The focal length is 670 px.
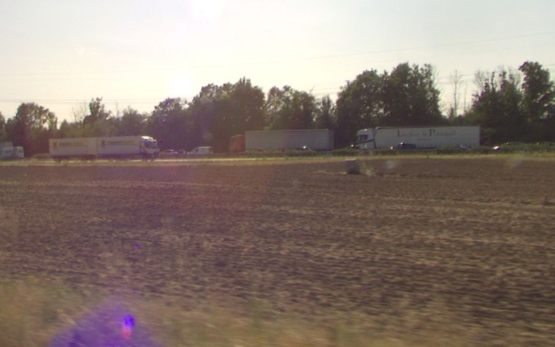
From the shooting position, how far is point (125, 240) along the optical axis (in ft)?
42.4

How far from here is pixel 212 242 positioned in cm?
1287

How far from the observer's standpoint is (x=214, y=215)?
56.4ft

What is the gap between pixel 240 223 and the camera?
15648 mm

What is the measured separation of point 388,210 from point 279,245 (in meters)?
6.92

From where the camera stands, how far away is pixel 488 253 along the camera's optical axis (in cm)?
1217

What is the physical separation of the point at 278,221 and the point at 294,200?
18.0ft

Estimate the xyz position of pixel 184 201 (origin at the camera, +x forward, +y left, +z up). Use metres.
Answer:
(21.00, 2.93, -0.86)

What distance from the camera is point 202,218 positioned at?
16320mm

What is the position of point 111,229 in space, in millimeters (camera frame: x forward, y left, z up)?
(14677, 3703, -1205)

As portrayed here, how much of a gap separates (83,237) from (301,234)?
4.47m

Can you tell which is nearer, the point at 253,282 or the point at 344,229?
the point at 253,282

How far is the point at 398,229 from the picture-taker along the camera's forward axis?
15.1 meters

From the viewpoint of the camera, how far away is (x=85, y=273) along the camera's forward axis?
9704 mm

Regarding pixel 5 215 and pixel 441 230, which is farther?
pixel 5 215

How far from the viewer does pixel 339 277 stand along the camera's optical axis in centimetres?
993

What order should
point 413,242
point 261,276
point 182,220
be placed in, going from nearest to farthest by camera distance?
point 261,276
point 413,242
point 182,220

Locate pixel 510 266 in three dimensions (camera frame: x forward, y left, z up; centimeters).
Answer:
(1092, -339, -133)

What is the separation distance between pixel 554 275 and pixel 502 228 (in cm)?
553

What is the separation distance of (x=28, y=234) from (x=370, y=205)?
9987mm

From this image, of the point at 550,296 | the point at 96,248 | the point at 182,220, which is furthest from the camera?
the point at 182,220

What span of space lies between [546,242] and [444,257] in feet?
10.0

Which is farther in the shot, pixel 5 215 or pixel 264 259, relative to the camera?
pixel 5 215
